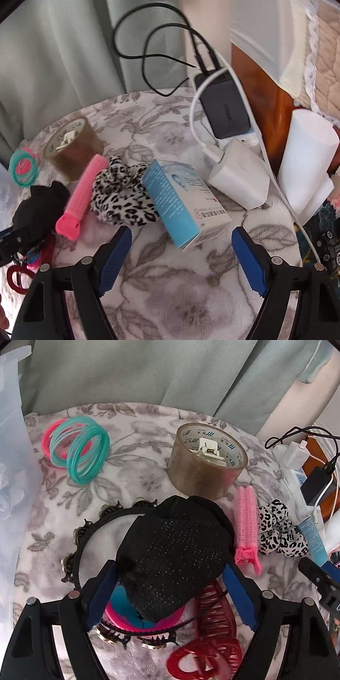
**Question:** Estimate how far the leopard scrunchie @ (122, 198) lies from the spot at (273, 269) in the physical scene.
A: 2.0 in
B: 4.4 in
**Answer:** B

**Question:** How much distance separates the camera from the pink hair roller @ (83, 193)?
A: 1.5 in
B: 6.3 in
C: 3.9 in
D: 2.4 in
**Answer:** B

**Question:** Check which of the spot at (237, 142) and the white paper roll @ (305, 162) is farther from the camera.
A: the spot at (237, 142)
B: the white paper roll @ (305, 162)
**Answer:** A

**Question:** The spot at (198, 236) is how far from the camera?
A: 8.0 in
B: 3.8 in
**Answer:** B

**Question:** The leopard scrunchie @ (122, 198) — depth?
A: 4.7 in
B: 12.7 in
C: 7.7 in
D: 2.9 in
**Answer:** A

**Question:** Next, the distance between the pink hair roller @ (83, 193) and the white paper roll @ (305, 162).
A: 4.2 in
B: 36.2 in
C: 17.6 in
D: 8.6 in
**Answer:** D

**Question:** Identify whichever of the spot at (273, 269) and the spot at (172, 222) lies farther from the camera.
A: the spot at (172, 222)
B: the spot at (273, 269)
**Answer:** A

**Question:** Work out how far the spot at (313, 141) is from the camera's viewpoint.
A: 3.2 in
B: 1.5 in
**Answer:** A

